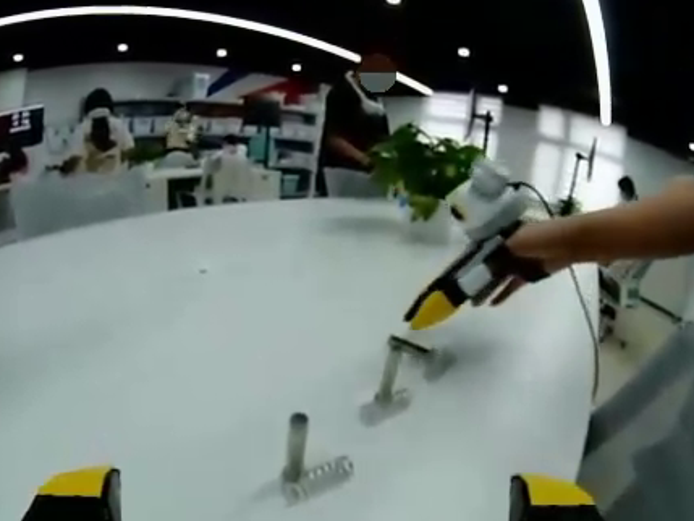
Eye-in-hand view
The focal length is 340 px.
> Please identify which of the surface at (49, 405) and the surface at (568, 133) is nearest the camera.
surface at (49, 405)
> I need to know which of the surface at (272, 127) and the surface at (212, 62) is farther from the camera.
surface at (212, 62)
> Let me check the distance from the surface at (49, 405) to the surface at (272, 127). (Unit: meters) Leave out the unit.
3.92
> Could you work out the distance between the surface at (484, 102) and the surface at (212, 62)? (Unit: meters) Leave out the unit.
4.02
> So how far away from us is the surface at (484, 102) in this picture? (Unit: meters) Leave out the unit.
4.44
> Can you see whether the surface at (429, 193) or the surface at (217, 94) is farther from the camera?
surface at (217, 94)
